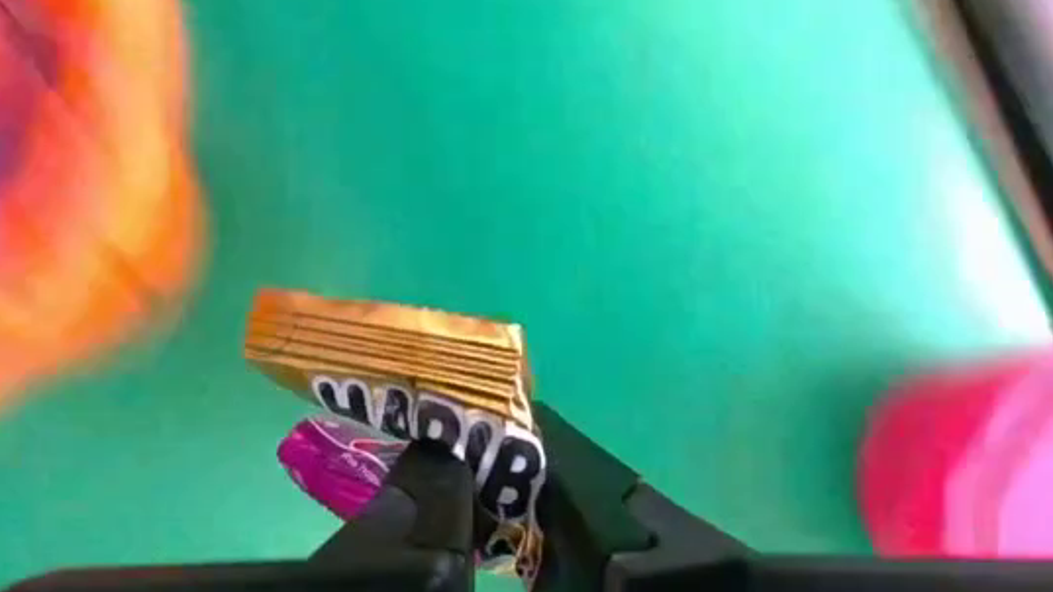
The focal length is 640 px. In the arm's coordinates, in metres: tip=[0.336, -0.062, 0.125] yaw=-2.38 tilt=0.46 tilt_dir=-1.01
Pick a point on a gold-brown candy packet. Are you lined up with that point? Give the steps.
Gold-brown candy packet: pixel (391, 355)
Going straight down, the gripper lands at: (438, 403)
Offset right in the image ~ -0.020 m
Offset up in the image ~ 0.012 m
Image right, in the arm's axes = (cos(yaw), sin(yaw)) = (cos(-2.38), sin(-2.38)) = (-0.724, -0.690)
Image up, in the arm's axes = (-sin(yaw), cos(yaw)) = (0.690, -0.724)
Move = offset right * image right + offset up * image up = -0.020 * (-0.724, -0.690) + 0.012 * (0.690, -0.724) = (0.023, 0.005) m
Target = tip + move = (0.336, -0.062) + (0.023, 0.005) = (0.359, -0.057) m
Distance to move = sqrt(0.023**2 + 0.005**2) = 0.024 m
Lined up (within 0.02 m)? 0.024 >= 0.02, so no
